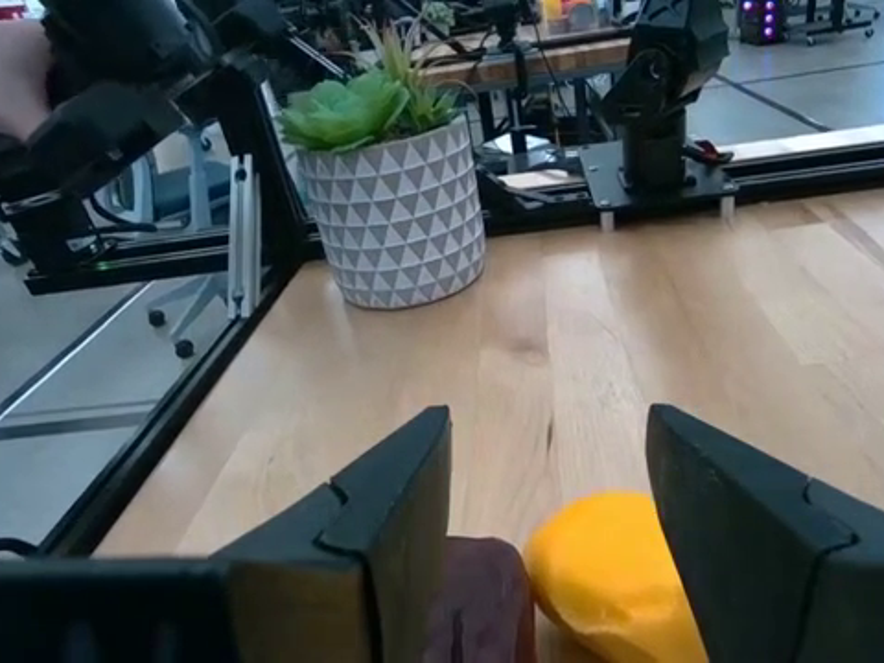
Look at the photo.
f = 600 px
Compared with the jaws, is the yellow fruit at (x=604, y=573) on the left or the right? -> Right.
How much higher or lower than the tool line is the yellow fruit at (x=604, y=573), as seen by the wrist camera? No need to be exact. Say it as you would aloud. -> Down: nine centimetres.
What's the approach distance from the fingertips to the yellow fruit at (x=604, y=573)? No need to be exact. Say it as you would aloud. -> Six centimetres.
